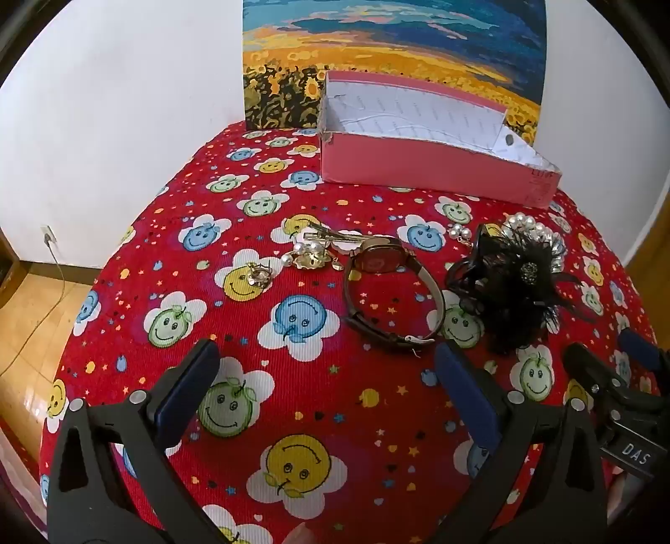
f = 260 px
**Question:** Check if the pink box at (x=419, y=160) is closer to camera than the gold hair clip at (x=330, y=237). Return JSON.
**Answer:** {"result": false}

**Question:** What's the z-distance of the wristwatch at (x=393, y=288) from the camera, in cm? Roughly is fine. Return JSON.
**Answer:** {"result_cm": 15}

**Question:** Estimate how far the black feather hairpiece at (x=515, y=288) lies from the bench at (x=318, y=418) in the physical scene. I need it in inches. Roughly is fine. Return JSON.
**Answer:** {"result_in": 4}

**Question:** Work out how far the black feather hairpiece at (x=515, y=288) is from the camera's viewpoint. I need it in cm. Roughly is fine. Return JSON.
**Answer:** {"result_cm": 11}

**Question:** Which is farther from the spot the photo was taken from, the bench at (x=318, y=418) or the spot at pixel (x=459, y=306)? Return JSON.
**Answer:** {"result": "spot at pixel (x=459, y=306)"}

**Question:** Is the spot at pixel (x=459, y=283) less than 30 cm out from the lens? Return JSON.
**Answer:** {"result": true}

